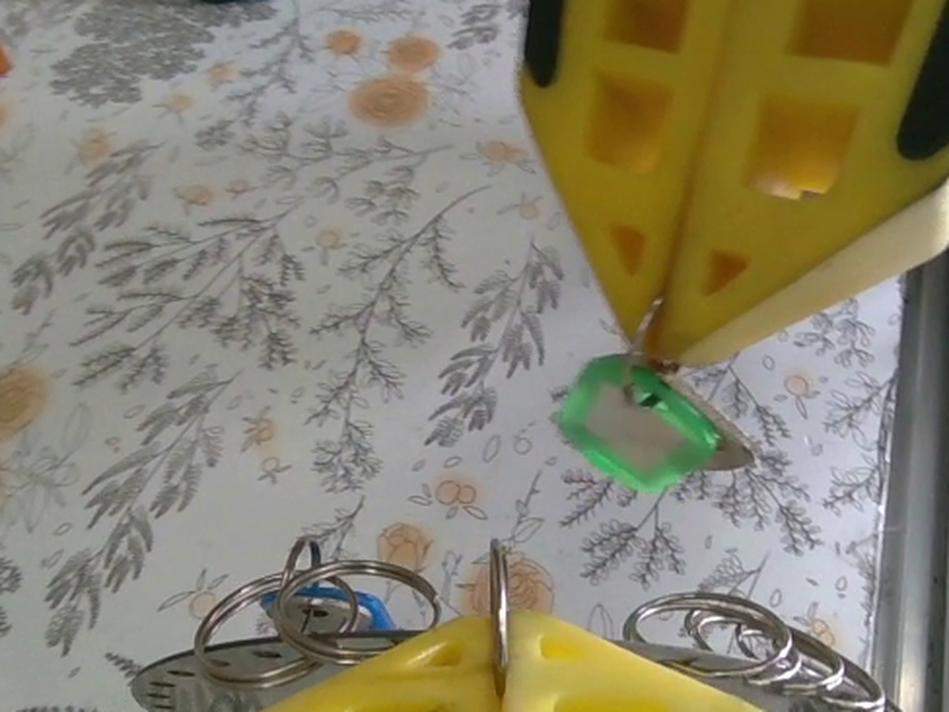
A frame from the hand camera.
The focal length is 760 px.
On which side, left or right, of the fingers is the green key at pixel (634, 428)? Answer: Right for the green key at pixel (634, 428).
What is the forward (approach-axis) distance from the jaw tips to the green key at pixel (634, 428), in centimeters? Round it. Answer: It's 2 cm.
